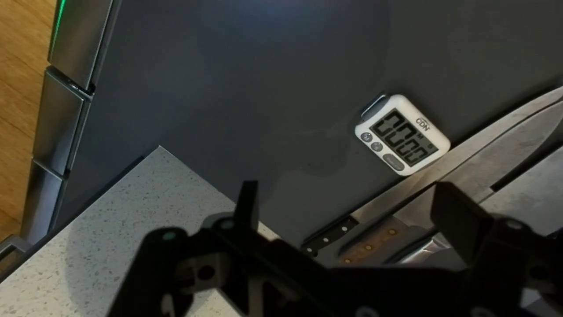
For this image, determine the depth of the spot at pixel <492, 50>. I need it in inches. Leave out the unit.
11.0
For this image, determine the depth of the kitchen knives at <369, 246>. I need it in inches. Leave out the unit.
17.1
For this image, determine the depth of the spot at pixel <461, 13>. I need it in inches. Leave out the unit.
10.7
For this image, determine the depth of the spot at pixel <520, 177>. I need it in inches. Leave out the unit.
12.8
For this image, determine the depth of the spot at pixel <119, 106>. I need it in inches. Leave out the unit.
17.7
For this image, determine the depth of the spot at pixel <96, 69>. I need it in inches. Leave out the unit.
17.3
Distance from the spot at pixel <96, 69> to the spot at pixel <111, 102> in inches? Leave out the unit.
1.8
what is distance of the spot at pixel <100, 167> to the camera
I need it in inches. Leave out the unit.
21.1
